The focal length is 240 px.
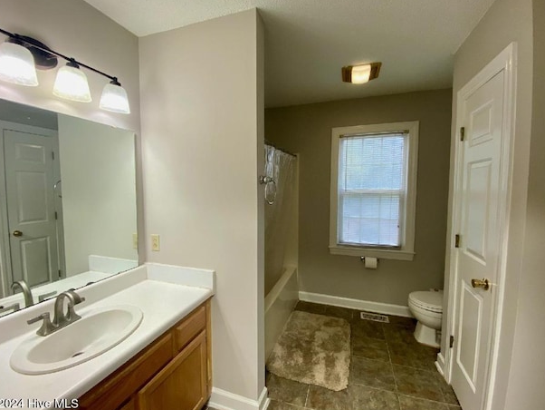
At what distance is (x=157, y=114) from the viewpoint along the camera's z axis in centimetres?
161

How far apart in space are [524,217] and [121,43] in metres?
2.35

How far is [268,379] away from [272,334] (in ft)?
1.22

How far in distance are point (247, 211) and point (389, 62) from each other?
1696 mm

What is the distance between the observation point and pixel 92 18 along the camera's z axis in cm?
137

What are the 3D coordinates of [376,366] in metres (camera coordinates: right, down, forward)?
(0.83, 1.29, 1.92)

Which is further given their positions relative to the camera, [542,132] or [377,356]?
[377,356]

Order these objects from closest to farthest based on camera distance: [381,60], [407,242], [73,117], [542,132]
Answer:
[542,132], [73,117], [381,60], [407,242]

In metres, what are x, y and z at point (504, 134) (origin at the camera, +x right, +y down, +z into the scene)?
(1.12, -0.34, 1.15)

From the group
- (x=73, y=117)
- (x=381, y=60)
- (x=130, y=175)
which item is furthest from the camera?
(x=381, y=60)

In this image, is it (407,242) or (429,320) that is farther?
(407,242)

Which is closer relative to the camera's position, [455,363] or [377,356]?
[455,363]

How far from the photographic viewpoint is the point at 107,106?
1.37 m

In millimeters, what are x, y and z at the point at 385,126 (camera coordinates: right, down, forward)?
(1215, -846, 2581)

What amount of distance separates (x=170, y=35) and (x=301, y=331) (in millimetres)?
2652

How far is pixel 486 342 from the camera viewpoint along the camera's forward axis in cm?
128

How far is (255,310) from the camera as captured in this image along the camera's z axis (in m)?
1.48

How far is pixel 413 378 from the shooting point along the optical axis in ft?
5.84

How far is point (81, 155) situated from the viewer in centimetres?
140

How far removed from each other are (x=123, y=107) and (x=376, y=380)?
8.20 ft

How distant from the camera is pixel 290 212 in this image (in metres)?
2.90

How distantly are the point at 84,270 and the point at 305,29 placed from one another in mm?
1990

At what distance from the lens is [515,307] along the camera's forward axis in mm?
1057
